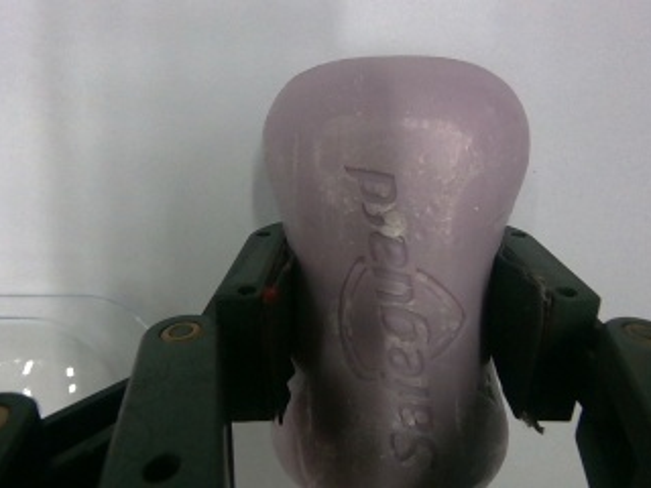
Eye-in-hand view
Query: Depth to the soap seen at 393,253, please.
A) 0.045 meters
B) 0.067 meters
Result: B)
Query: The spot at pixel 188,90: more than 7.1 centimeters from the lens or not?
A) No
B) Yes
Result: B)
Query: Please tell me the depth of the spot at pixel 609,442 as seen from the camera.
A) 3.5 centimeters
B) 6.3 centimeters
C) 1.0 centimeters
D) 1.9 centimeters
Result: B)
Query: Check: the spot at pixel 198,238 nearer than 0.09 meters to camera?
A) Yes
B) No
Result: B)
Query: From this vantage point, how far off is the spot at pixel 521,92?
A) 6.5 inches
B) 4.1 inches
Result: B)
